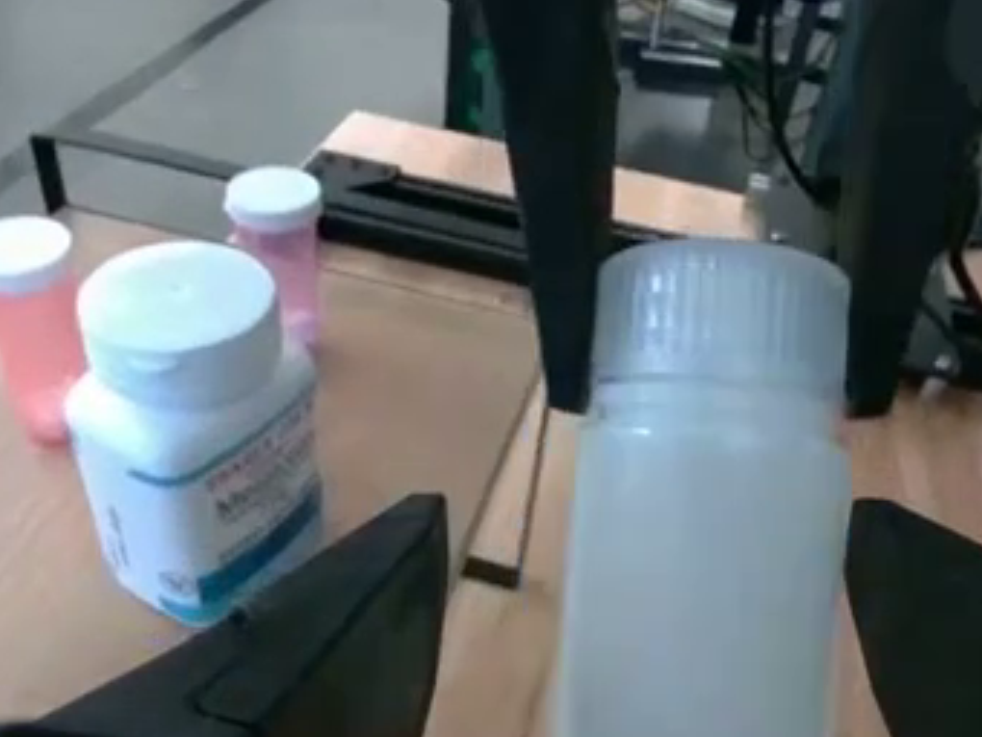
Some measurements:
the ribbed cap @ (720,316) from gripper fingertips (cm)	2.8
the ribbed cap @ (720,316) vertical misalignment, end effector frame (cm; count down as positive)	-2.4
